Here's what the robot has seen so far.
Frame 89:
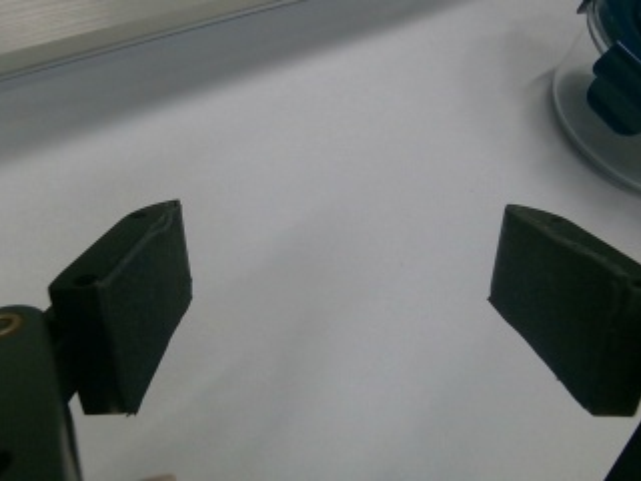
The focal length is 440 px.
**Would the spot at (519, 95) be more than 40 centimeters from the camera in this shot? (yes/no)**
No

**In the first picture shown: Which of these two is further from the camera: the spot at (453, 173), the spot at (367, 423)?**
The spot at (453, 173)

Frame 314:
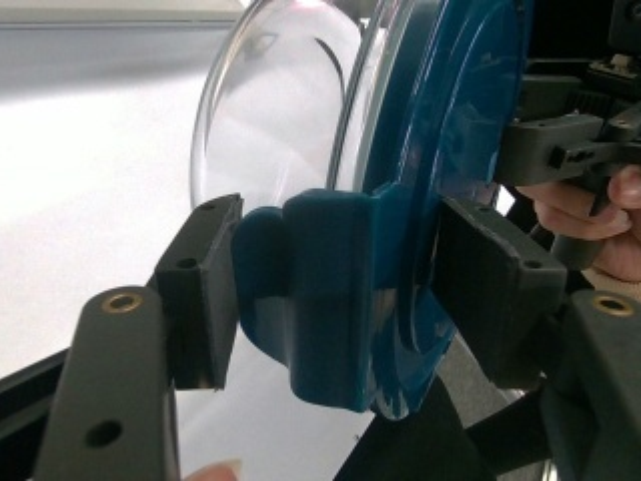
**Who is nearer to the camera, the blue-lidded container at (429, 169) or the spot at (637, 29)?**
The blue-lidded container at (429, 169)

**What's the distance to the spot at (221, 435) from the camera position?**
19.5 centimeters

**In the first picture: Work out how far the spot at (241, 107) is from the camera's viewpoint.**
22.8 centimeters

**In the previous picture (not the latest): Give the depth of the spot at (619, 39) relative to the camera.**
23.0 centimeters

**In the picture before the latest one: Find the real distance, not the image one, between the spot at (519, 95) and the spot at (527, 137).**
3.9 centimeters

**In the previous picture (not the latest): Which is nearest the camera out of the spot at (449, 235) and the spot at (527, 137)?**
The spot at (449, 235)

